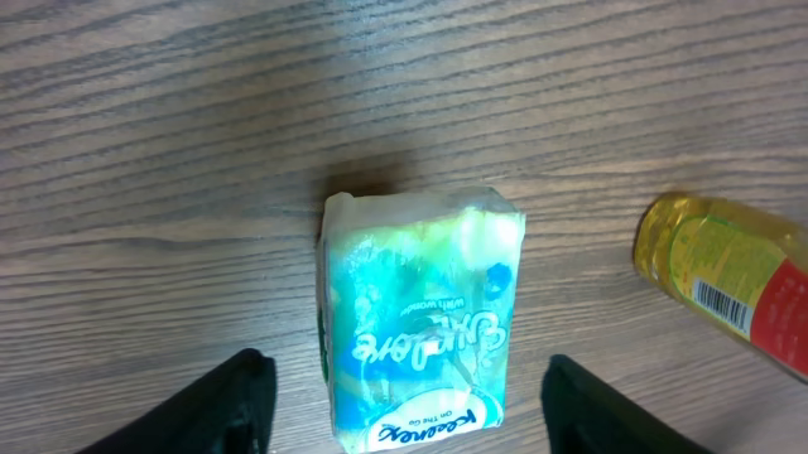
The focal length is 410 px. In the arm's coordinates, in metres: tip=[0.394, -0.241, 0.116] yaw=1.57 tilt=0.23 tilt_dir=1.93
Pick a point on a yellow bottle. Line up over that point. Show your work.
Yellow bottle: at (720, 251)
Spot straight below the gripper: (351, 207)
Error right in the picture ~ 0.177 m
Error up in the picture ~ -0.017 m
Picture right, in the arm's axes = (cos(yaw), sin(yaw)) = (cos(1.57), sin(1.57)) = (0.001, 1.000)
Picture up, in the arm's axes = (-sin(yaw), cos(yaw)) = (-1.000, 0.001)
Move = error right * picture right + error up * picture up = 0.177 * (0.001, 1.000) + (-0.017) * (-1.000, 0.001) = (0.017, 0.177) m
Target = tip + move = (0.394, -0.241) + (0.017, 0.177) = (0.411, -0.064) m
Length of the move = sqrt(0.017**2 + 0.177**2) = 0.178 m
Lined up before the move (within 0.02 m)? 0.178 >= 0.02, so no
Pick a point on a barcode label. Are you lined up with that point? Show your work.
Barcode label: at (713, 300)
Spot straight below the gripper: (351, 207)
Error right in the picture ~ 0.175 m
Error up in the picture ~ -0.041 m
Picture right, in the arm's axes = (cos(yaw), sin(yaw)) = (cos(1.57), sin(1.57)) = (0.001, 1.000)
Picture up, in the arm's axes = (-sin(yaw), cos(yaw)) = (-1.000, 0.001)
Move = error right * picture right + error up * picture up = 0.175 * (0.001, 1.000) + (-0.041) * (-1.000, 0.001) = (0.041, 0.175) m
Target = tip + move = (0.394, -0.241) + (0.041, 0.175) = (0.435, -0.066) m
Length of the move = sqrt(0.041**2 + 0.175**2) = 0.180 m
Lined up (within 0.02 m)? 0.180 >= 0.02, so no
